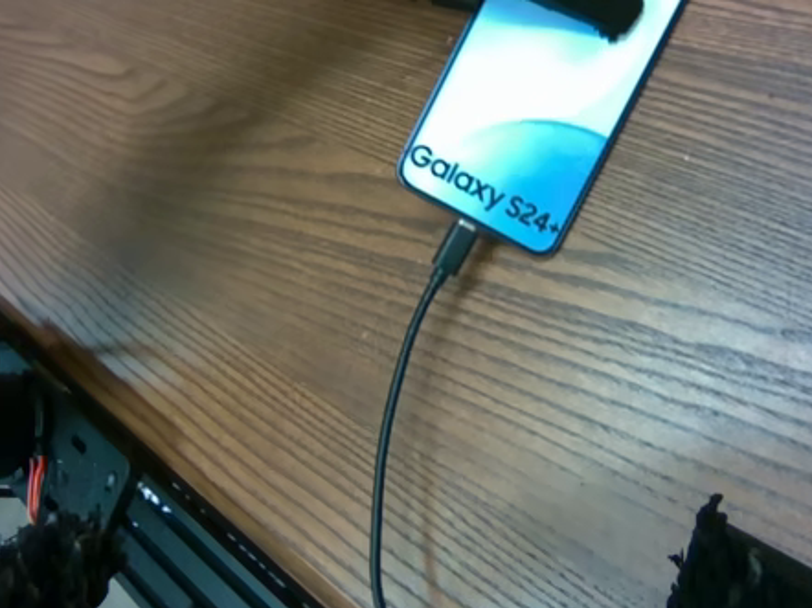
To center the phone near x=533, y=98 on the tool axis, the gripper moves 5.8 cm right and 5.4 cm up.
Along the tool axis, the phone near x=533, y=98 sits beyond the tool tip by 20.9 cm.
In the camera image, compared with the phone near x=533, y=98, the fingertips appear lower.
